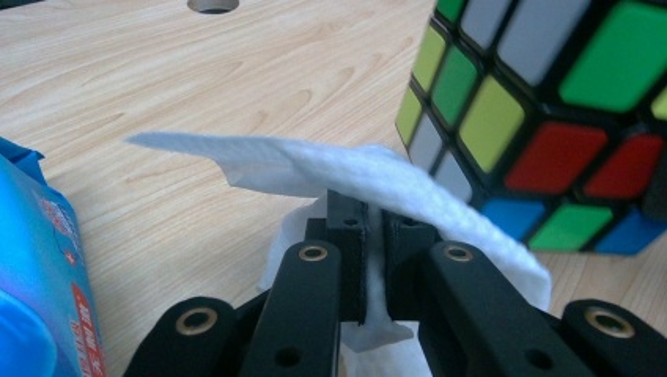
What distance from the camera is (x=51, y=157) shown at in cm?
20.2

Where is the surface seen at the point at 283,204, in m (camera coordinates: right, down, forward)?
(-0.028, 0.009, 0.195)

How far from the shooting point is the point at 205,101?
0.804ft

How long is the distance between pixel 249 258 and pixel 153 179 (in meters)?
0.078

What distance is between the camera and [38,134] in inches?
8.37

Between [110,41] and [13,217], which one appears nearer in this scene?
[13,217]

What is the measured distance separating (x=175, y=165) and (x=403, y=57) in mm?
214

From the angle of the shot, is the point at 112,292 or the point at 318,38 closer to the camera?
the point at 112,292

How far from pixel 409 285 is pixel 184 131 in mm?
196

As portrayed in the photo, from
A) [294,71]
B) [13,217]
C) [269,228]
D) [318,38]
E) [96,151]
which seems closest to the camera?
[13,217]

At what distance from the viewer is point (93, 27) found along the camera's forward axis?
0.292 m

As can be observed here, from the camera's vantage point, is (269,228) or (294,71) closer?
(269,228)

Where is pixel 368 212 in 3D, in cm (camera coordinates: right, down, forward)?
(0.9, 0.6, 9.2)

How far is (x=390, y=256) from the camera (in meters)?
0.078

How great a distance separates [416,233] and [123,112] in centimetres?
23.2

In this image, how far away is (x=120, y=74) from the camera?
256 mm

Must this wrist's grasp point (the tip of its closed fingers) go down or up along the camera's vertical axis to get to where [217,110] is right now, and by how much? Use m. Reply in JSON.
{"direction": "up", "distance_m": 0.063}

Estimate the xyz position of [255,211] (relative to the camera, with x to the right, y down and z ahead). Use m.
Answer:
(-0.044, 0.012, 0.191)

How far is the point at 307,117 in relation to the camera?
0.244 metres

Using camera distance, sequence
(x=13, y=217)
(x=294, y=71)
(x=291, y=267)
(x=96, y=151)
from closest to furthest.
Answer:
(x=291, y=267), (x=13, y=217), (x=96, y=151), (x=294, y=71)

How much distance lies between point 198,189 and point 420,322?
15.8 centimetres

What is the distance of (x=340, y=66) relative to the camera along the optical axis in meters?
0.287

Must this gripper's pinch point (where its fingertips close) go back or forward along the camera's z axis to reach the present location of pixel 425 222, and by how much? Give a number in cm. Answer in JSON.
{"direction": "back", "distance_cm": 3.0}

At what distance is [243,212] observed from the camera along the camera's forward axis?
0.624 ft

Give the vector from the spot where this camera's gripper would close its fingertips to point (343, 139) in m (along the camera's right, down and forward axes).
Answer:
(-0.003, -0.042, 0.120)

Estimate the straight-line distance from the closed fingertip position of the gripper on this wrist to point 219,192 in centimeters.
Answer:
11.3

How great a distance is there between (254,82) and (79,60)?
13.6 centimetres
